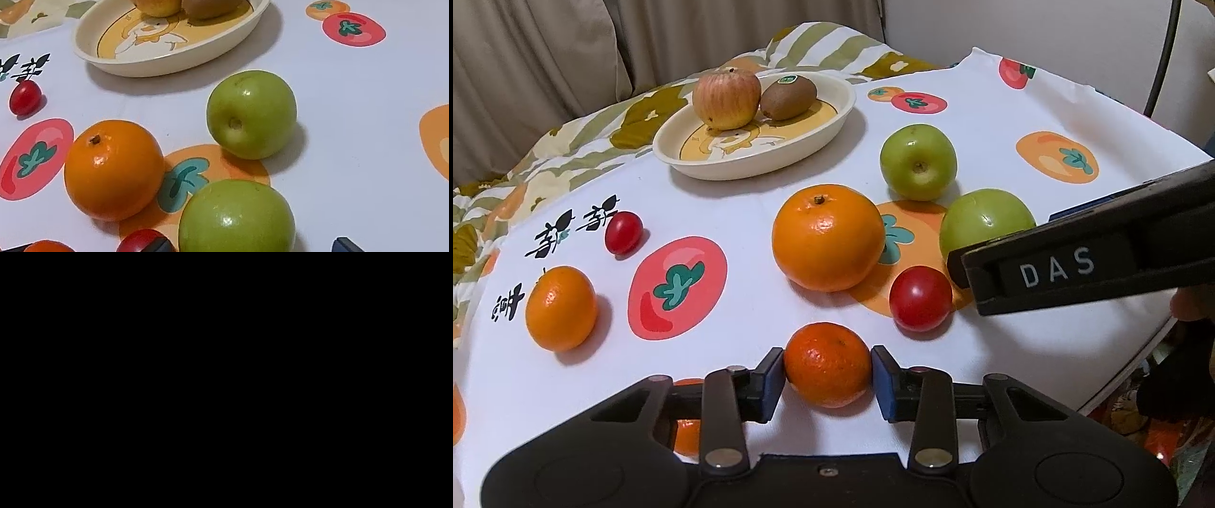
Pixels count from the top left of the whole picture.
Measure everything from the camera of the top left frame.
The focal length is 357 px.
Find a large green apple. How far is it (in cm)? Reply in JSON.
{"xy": [237, 237], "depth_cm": 13.9}
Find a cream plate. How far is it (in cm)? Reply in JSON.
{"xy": [244, 28], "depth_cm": 27.3}
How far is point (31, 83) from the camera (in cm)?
28.2
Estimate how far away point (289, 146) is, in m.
0.227
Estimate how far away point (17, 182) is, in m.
0.236
